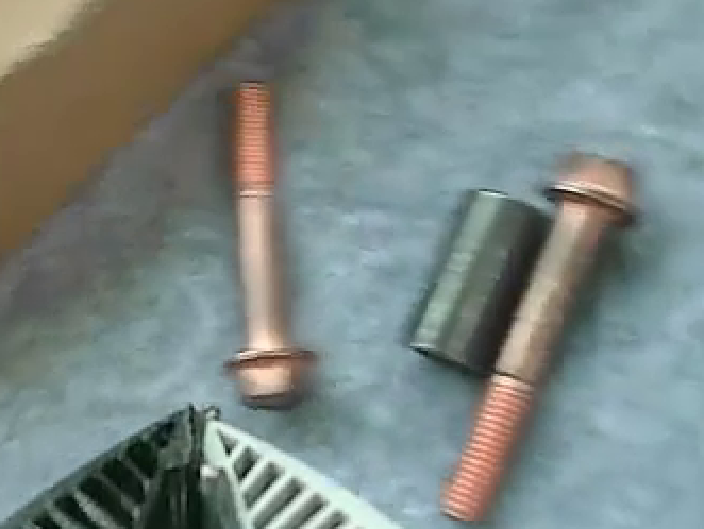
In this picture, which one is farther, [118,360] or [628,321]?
[118,360]

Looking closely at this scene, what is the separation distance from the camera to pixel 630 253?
193mm

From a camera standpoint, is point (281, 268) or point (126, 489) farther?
point (281, 268)

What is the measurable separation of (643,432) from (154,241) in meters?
0.11

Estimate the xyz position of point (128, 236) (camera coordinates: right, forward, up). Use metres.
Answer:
(-0.053, 0.222, 0.007)

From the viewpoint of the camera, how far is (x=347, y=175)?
0.696 feet

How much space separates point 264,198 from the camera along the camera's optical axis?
0.680 feet

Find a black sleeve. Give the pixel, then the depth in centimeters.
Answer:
(477, 279), 18.6 centimeters

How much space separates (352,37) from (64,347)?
3.85 inches

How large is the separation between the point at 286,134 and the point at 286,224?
0.070ft

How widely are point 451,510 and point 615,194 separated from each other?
66 millimetres

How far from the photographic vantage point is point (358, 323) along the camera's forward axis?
0.669ft

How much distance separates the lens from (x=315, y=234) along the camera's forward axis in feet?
0.69

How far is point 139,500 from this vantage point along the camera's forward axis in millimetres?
110

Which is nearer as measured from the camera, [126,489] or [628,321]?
[126,489]

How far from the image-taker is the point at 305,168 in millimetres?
215

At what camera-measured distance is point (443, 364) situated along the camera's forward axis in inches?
7.68

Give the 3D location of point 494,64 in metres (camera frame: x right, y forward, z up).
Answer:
(0.030, 0.210, 0.043)

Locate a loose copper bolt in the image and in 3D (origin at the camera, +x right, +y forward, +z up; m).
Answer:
[258, 236], at (-0.020, 0.204, 0.006)
